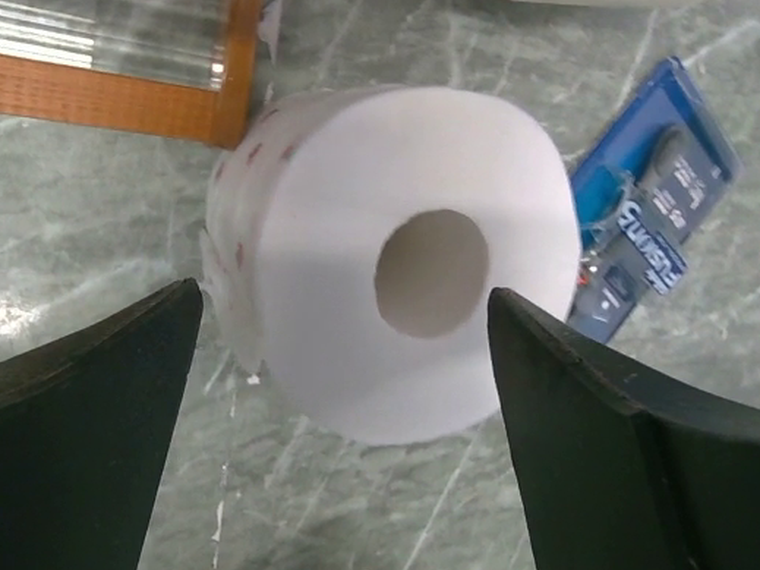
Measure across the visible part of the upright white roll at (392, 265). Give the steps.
Actual size ~ 10.5 cm
Edge pixels: (375, 88), (410, 441)
Apparent size = sqrt((410 - 375)**2 + (441 - 88)**2) = 355 px
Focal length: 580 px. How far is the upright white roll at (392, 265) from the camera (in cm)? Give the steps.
Depth = focal length * actual size / apparent size = 580 * 10.5 / 355 = 17.2 cm
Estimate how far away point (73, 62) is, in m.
0.22
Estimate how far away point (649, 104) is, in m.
0.33
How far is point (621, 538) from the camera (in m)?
0.07
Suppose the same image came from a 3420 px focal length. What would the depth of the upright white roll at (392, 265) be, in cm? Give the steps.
Depth = focal length * actual size / apparent size = 3420 * 10.5 / 355 = 101.2 cm
